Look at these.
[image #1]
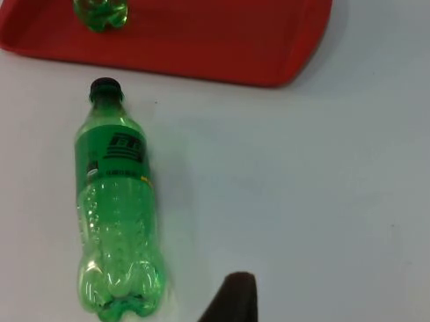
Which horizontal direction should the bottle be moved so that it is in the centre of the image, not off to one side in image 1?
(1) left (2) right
(2) right
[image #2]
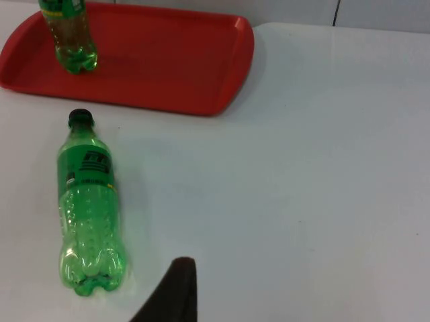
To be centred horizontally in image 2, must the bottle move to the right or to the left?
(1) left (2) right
(2) right
